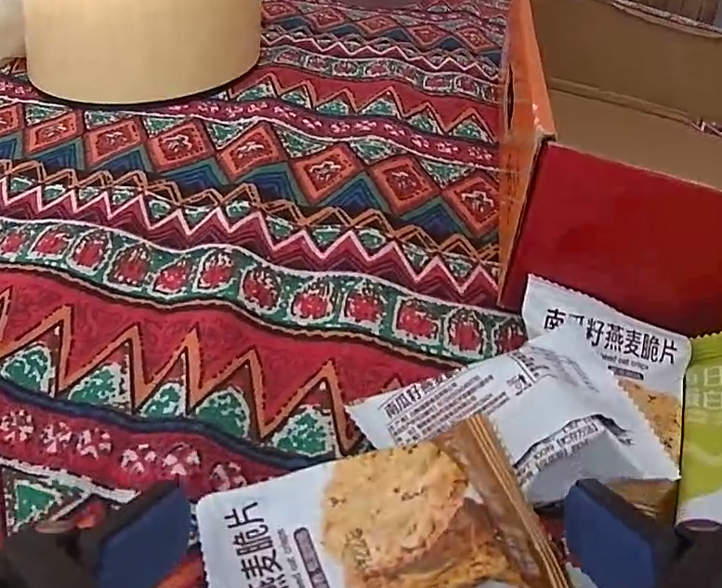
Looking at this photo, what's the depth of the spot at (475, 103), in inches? 14.8 in.
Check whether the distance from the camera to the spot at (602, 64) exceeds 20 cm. Yes.
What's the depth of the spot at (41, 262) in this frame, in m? 0.238 m.
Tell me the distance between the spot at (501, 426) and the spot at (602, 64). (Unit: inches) 12.1 in.
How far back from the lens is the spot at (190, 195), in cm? 28.6 cm.
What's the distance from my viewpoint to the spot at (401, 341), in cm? 23.1 cm.
